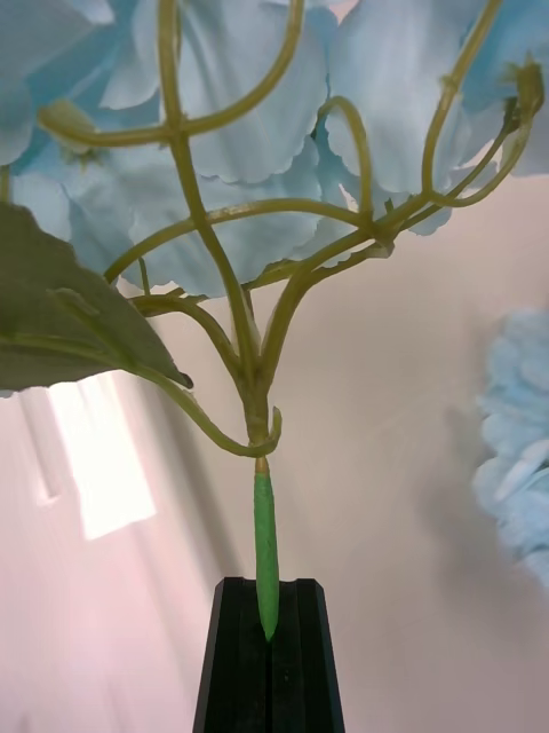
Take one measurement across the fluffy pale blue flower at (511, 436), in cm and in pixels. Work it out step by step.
Physical span ≈ 14.8 cm
Edges: (511, 317), (511, 549)
Span in the image = 549 - 317 = 232 px
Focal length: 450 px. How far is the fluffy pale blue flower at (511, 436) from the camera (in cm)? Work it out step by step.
Depth = focal length · physical span / span in the image = 450 · 14.8 / 232 = 28.7 cm
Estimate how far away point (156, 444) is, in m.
0.270
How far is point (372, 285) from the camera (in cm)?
29.5
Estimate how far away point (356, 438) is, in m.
0.281
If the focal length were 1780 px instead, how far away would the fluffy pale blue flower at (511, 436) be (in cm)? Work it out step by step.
Depth = focal length · physical span / span in the image = 1780 · 14.8 / 232 = 113.6 cm
